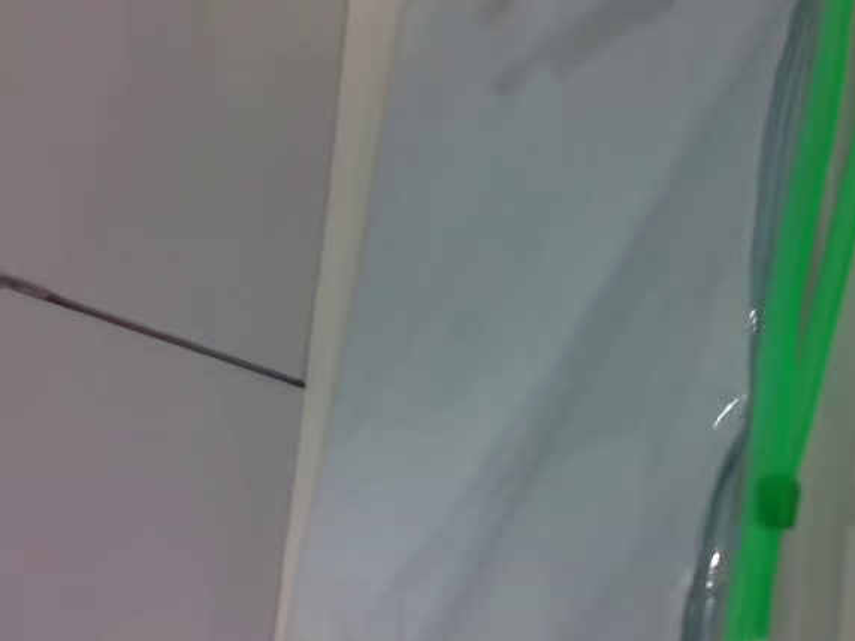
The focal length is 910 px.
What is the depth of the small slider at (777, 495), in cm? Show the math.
Actual size ≈ 1.5 cm
Edge pixels: (775, 527), (779, 474)
Size in pixels = √((779 - 775)² + (527 - 474)²) = 53 px
Distance = focal length · actual size / size in pixels = 910 · 1.5 / 53 = 25.8 cm
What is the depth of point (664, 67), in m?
0.333
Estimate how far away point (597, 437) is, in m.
0.304
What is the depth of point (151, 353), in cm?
37.3
